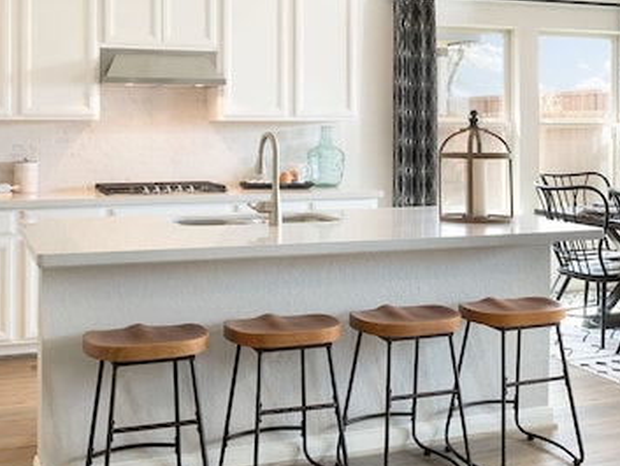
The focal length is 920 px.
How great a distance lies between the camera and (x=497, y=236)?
3.49 m

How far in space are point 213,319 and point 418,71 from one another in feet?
11.9

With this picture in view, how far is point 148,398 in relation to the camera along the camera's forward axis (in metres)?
3.40

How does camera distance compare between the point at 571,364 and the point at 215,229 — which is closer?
the point at 215,229

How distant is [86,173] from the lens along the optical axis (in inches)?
237

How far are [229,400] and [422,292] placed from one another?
0.89 m

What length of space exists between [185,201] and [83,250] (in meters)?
2.51

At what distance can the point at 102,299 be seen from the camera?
10.9 feet

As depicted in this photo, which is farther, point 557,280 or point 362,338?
point 557,280

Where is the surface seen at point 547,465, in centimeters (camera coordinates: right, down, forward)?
(90, 87, 352)

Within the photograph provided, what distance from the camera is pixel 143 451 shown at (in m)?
3.40

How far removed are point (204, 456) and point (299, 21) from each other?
3.57m

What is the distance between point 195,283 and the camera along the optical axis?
344 centimetres

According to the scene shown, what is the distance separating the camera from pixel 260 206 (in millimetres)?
3823

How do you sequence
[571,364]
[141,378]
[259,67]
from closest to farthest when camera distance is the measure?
[141,378] → [571,364] → [259,67]

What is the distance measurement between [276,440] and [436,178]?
3.48 meters

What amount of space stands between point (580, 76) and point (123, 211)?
404 cm

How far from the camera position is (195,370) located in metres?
3.42

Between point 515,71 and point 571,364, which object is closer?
point 571,364

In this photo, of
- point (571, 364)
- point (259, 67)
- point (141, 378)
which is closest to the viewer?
point (141, 378)

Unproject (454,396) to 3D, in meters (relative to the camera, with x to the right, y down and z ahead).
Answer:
(0.58, 0.65, 3.72)

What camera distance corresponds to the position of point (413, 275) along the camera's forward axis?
371cm

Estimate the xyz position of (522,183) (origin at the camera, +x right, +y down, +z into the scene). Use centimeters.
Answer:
(169, -39, 724)
